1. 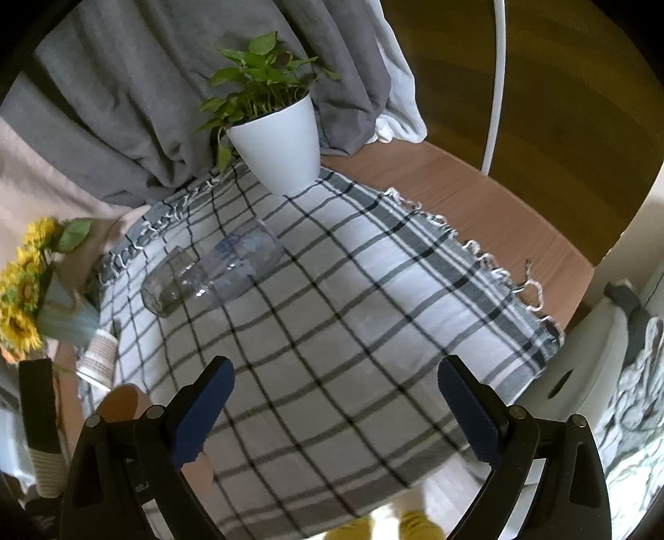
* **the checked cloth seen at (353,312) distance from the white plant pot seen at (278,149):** 0.25 m
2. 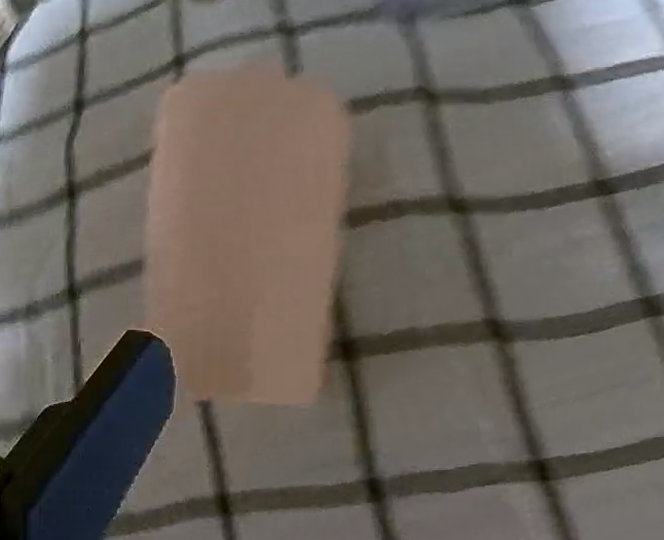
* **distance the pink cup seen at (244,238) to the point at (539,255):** 0.11 m
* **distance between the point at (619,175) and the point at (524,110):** 0.05 m
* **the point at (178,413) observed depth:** 0.25 m
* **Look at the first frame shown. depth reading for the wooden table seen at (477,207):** 0.33 m
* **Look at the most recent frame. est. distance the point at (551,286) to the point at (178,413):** 0.15 m
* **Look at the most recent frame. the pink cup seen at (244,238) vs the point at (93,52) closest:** the pink cup seen at (244,238)
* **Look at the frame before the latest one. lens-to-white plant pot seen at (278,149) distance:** 0.32 m
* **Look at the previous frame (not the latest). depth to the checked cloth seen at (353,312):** 0.28 m
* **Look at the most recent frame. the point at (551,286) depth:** 0.23 m
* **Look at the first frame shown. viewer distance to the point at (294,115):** 0.29 m
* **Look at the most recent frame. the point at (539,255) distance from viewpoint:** 0.23 m
